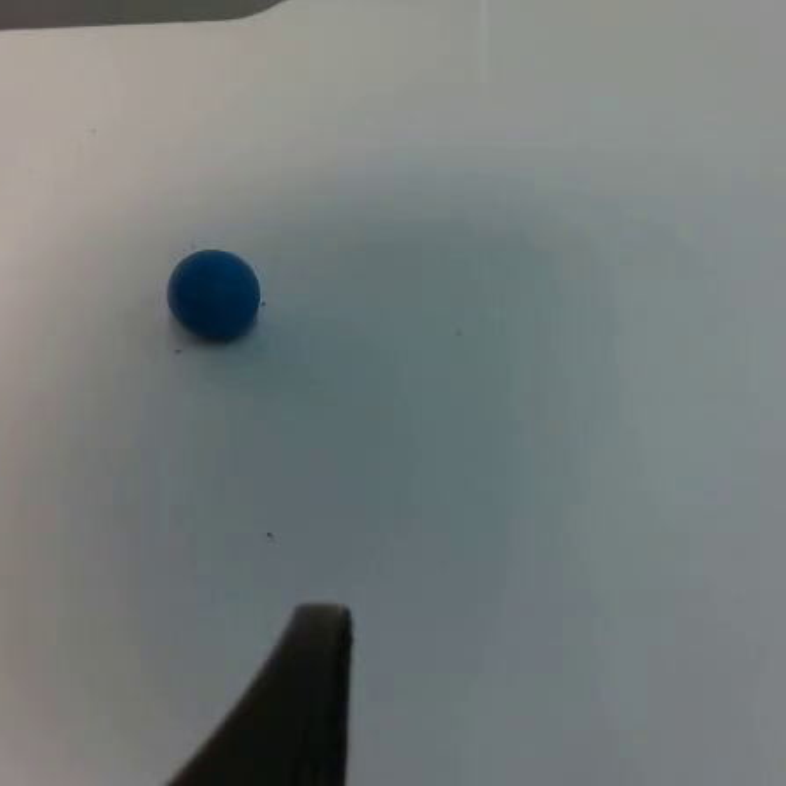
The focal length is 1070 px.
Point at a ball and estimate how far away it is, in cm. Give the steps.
Pixel: (213, 294)
Edges: (167, 297), (261, 297)
Apparent size = 261 - 167 = 94 px
Actual size ≈ 4.3 cm
Depth = focal length * actual size / apparent size = 1070 * 4.3 / 94 = 48.9 cm
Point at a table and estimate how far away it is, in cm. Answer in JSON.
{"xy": [623, 384], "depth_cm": 48.8}
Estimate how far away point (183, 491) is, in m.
0.455
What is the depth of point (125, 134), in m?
0.627
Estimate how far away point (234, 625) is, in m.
0.412
